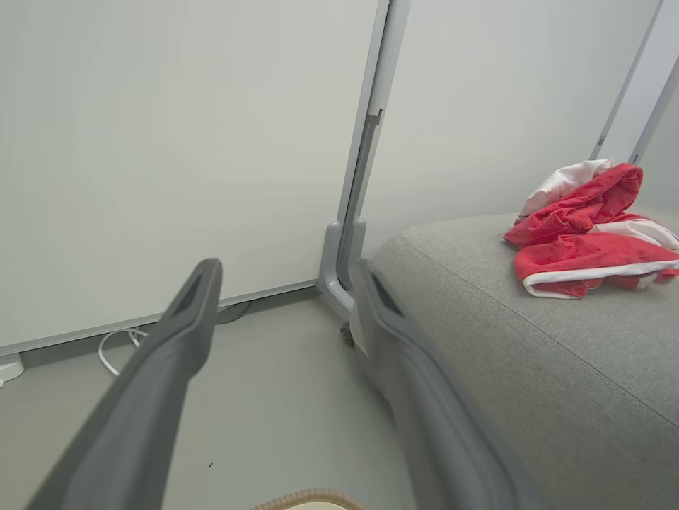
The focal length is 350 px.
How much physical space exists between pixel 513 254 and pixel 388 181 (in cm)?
41.4

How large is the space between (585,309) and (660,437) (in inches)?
5.53

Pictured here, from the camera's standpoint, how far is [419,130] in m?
0.837

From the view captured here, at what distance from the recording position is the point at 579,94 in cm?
114.0

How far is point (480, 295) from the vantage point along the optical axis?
0.462 meters

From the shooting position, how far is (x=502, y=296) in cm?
44.9

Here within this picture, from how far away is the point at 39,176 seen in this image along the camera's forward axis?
0.444m

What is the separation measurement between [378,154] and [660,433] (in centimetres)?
64.8

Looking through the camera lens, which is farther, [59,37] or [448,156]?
[448,156]

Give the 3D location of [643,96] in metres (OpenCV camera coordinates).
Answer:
(1.029, -0.537, 1.225)

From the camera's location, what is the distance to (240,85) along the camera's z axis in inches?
21.76

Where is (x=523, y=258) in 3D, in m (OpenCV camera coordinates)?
(0.235, 0.004, 0.471)

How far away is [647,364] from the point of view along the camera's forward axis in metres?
0.359

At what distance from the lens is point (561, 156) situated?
127.4cm

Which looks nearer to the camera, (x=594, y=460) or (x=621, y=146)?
(x=594, y=460)

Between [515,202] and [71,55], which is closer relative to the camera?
[71,55]

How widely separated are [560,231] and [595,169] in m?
0.112

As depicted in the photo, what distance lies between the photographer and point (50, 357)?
611 millimetres

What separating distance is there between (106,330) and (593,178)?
841 mm

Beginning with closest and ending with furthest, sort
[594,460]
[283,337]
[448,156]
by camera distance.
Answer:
[594,460], [283,337], [448,156]

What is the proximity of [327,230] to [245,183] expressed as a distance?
0.251m

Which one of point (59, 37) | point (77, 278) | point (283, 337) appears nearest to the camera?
point (59, 37)

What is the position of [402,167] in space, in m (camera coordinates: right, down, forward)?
(0.154, -0.216, 0.867)
